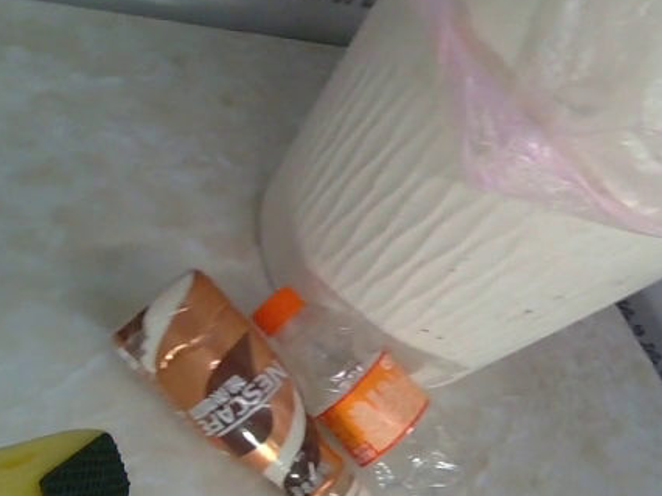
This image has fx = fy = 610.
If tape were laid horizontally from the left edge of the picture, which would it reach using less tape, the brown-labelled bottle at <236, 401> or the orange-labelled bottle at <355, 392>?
the brown-labelled bottle
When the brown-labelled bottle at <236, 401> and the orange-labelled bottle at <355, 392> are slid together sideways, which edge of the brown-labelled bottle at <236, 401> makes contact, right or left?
right
